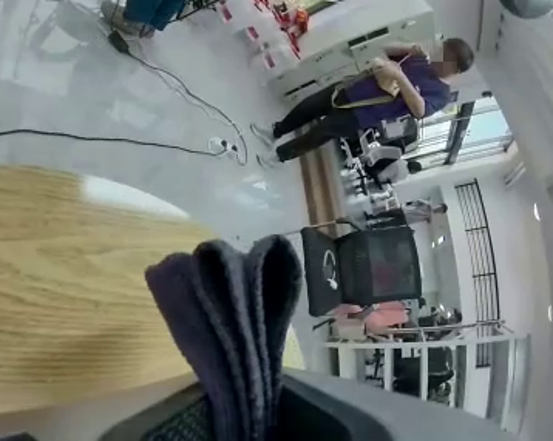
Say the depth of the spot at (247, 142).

5.7 feet

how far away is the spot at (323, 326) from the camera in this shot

7.5 feet

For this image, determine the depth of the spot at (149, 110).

3.4 feet

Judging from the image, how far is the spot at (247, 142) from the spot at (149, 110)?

2.7 feet

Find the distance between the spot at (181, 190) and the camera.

3.7 feet

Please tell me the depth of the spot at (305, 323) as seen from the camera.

6.5 feet

